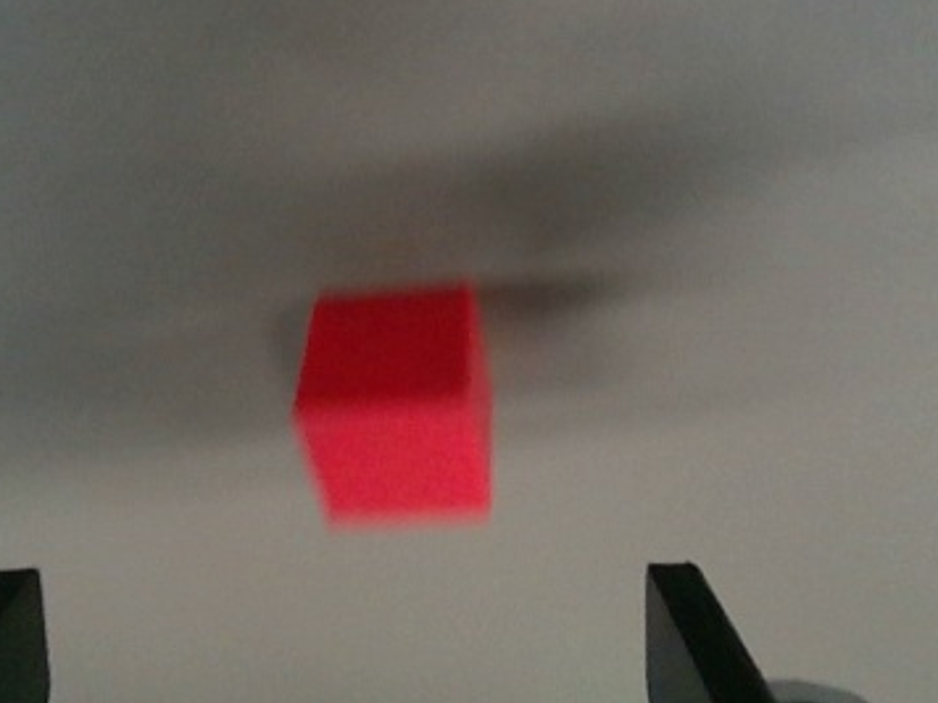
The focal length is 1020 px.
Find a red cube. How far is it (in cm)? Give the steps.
Position in the image: (393, 388)
Opposite edges: (389, 292), (395, 519)
Size in the image = √((395 − 389)² + (519 − 292)²) = 227 px
True size ≈ 4.9 cm
Depth = focal length × true size ÷ size in the image = 1020 × 4.9 ÷ 227 = 22.0 cm
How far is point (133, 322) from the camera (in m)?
0.238
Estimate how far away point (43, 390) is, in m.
0.254
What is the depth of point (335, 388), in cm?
20.9
